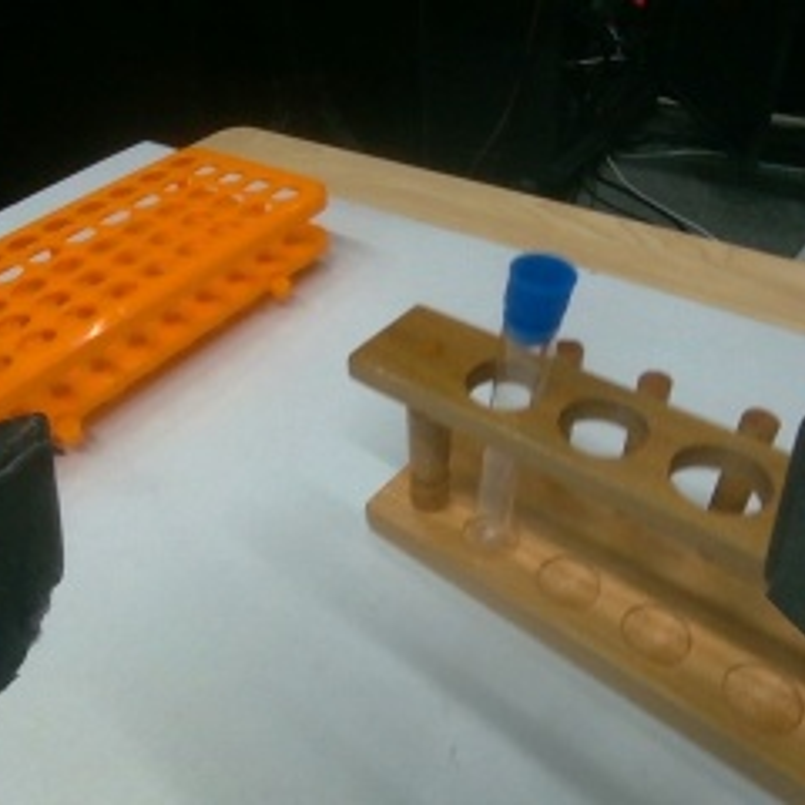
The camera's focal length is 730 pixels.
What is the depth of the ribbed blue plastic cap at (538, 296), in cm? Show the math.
Real size ≈ 2.2 cm
Endpoints: (530, 344), (546, 255)
Size in pixels = √((546 - 530)² + (344 - 255)²) = 90 px
Distance = focal length · real size / size in pixels = 730 · 2.2 / 90 = 17.8 cm
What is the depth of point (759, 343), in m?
0.33
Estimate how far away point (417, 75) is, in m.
1.46
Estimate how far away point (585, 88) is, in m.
1.66
